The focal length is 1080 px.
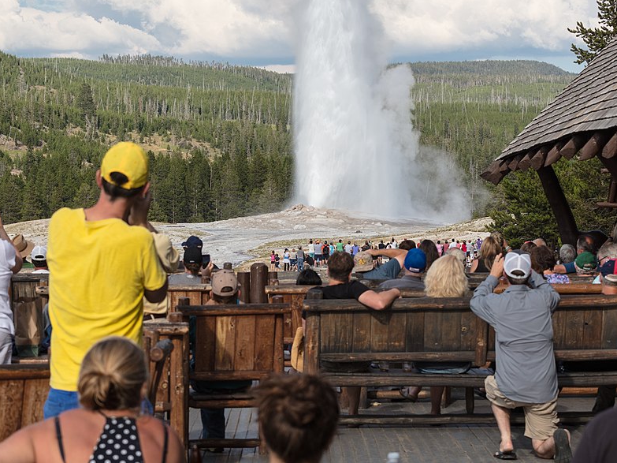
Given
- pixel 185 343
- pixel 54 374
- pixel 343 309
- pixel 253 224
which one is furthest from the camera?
pixel 253 224

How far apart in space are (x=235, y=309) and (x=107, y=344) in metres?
3.53

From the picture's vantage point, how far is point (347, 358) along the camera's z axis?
774 centimetres

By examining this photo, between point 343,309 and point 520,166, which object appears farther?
point 520,166

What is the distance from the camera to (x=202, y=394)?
7.11 metres

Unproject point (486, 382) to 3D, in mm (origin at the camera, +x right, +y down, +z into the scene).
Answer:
(1204, 1019, 7471)

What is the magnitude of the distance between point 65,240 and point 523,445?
14.6ft

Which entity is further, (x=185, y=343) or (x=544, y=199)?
(x=544, y=199)

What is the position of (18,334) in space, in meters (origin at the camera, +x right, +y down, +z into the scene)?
(-2.37, 0.84, 8.74)

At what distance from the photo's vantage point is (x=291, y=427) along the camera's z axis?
3060mm

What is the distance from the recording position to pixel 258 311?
704 cm

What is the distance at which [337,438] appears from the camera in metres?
7.90

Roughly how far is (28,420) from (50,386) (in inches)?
10.4

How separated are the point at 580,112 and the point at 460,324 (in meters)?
4.75

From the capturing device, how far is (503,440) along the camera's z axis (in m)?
7.28

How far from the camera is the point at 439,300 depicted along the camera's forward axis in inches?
305

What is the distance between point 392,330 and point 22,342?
2.99 m

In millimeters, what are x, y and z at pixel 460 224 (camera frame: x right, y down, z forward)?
(7945, -384, 57320)

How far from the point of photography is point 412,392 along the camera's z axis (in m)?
9.42

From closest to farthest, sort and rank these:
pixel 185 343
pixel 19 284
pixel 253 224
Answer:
1. pixel 185 343
2. pixel 19 284
3. pixel 253 224

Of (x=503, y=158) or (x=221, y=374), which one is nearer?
(x=221, y=374)

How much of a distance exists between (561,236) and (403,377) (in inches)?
293

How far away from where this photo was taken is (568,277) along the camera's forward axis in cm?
1083
